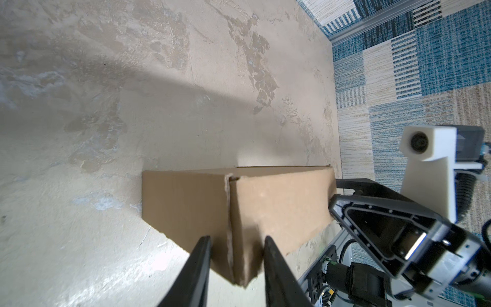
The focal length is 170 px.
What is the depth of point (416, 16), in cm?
57.9
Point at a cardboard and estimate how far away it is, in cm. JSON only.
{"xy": [239, 205], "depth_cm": 8.6}
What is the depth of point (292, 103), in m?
0.452
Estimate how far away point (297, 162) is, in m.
0.450
